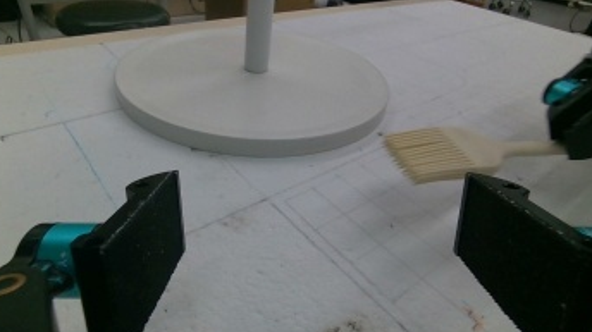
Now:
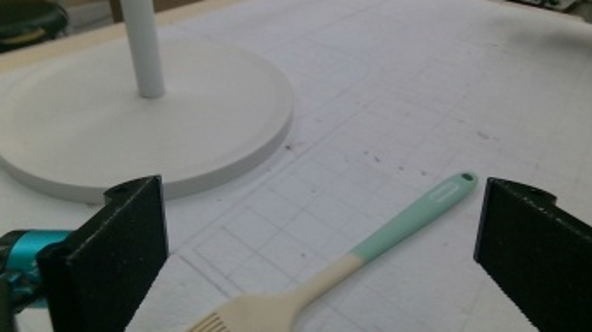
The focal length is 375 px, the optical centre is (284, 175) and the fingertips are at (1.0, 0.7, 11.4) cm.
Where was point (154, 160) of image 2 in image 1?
[254, 121]
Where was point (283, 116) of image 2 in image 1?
[377, 104]
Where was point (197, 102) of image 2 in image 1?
[296, 82]
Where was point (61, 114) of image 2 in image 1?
[176, 74]
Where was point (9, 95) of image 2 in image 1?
[132, 55]
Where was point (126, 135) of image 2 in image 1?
[231, 98]
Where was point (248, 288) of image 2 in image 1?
[335, 243]
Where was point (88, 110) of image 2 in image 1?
[199, 75]
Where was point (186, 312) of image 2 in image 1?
[272, 250]
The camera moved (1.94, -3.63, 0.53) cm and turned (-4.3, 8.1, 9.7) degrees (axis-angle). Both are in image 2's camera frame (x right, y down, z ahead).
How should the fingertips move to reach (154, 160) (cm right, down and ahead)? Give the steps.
Match in image 1: (254, 121)
Lens distortion: small
Corrected for the turn = (254, 121) rotated by (4.3, -8.1, -9.7) degrees = (188, 101)
Parallax in y = 101 - 160 = -59 px
Pixels from centre = 101 - 175 = -74 px
Depth = (focal length * move down - pixels from centre * move ahead) / parallax = (375 * (-3.63) - (-74) * 0.53) / (-59) = (-1361.25 - (-39.22)) / (-59) = -1322.03 / (-59) = 22.4 cm
Right of the camera = (x - centre x) * depth / focal length = (154 - 284) * 22.4 / 375 = -7.8 cm
Down from the camera = (y - centre y) * depth / focal length = (160 - 175) * 22.4 / 375 = -0.9 cm
From the fingertips = (right, down, depth) - fingertips = (-7.8, -0.9, 22.4) - (1.0, 0.7, 11.4) = (-8.8, -1.6, 11.0) cm
Would the fingertips close on that exact spot? no
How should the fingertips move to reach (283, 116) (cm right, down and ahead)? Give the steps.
Match in image 1: (377, 104)
Lens distortion: small
Corrected for the turn = (377, 104) rotated by (4.3, -8.1, -9.7) degrees = (308, 66)
Parallax in y = 66 - 116 = -50 px
Pixels from centre = 66 - 175 = -109 px
Depth = (focal length * move down - pixels from centre * move ahead) / parallax = (375 * (-3.63) - (-109) * 0.53) / (-50) = (-1361.25 - (-57.77)) / (-50) = -1303.48 / (-50) = 26.1 cm
Right of the camera = (x - centre x) * depth / focal length = (283 - 284) * 26.1 / 375 = -0.1 cm
Down from the camera = (y - centre y) * depth / focal length = (116 - 175) * 26.1 / 375 = -4.1 cm
From the fingertips = (right, down, depth) - fingertips = (-0.1, -4.1, 26.1) - (1.0, 0.7, 11.4) = (-1.1, -4.8, 14.7) cm
Would the fingertips close on that exact spot? no
